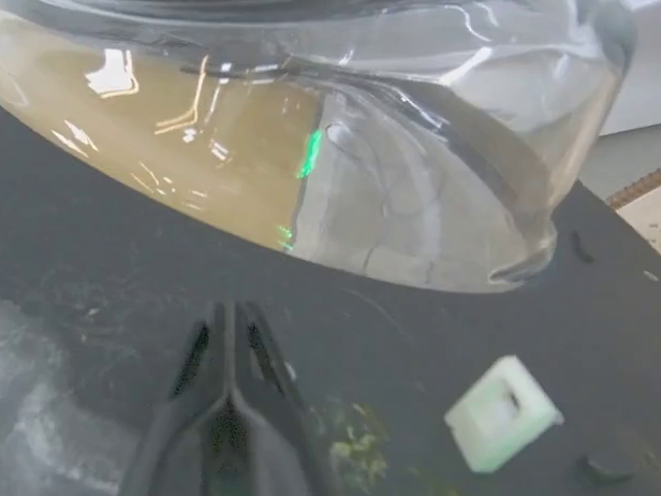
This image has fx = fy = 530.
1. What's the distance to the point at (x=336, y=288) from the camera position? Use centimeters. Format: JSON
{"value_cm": 17.0}
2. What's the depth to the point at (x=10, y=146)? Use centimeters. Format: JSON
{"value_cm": 14.9}
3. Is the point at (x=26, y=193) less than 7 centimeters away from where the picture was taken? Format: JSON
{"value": false}
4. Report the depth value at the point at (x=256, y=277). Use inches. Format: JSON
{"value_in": 6.2}
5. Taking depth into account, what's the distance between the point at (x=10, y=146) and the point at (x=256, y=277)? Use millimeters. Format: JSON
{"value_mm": 87}
